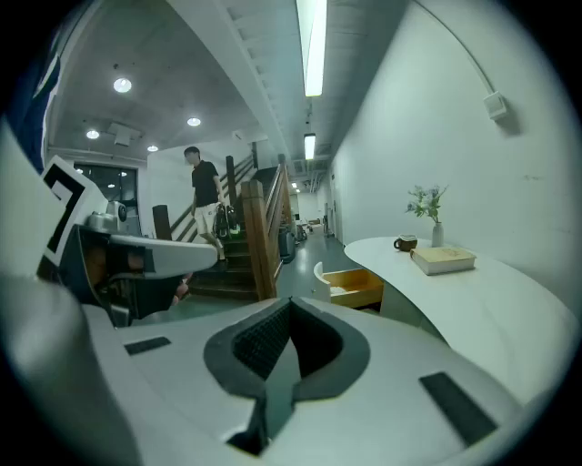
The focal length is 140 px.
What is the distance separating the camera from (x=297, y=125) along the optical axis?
2191 millimetres

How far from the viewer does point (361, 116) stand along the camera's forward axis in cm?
125.5

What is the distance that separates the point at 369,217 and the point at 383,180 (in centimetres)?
55.1

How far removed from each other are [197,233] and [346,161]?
2870mm

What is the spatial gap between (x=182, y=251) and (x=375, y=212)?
1726mm

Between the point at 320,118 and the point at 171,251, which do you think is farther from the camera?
the point at 320,118

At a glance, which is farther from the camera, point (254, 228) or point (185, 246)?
point (254, 228)

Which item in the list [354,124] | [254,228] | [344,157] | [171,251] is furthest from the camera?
[344,157]

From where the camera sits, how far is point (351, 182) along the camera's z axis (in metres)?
2.108

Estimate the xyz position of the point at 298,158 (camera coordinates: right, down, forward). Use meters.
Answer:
(0.223, -2.036, 3.590)

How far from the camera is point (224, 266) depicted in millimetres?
1857

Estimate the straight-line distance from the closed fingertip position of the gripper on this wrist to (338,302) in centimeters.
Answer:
55.2

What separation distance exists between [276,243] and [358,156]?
5.896 feet

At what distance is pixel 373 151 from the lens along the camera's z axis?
1228 mm

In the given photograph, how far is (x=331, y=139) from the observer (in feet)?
9.158

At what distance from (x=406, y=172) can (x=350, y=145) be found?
1.371 meters

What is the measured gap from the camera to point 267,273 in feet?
4.028

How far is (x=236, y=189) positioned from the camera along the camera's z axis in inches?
134.24

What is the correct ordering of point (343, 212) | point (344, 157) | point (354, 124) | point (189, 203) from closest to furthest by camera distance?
point (354, 124), point (189, 203), point (344, 157), point (343, 212)

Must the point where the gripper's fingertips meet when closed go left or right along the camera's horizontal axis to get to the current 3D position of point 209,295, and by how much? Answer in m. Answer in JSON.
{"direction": "left", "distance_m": 1.070}

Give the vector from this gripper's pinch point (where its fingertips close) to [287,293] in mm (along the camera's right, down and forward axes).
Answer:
(-29, 709, 1488)

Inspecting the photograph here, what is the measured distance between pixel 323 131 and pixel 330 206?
2.197m

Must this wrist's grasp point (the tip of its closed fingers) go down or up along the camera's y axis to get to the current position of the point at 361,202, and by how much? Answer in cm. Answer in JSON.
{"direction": "up", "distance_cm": 46.4}

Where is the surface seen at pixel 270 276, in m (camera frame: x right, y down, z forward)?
(-0.191, 0.424, 1.251)

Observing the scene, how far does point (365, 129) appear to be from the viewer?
1273 mm

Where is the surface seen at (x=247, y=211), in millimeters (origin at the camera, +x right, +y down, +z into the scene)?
(-373, -171, 1154)

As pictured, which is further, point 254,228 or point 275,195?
point 275,195
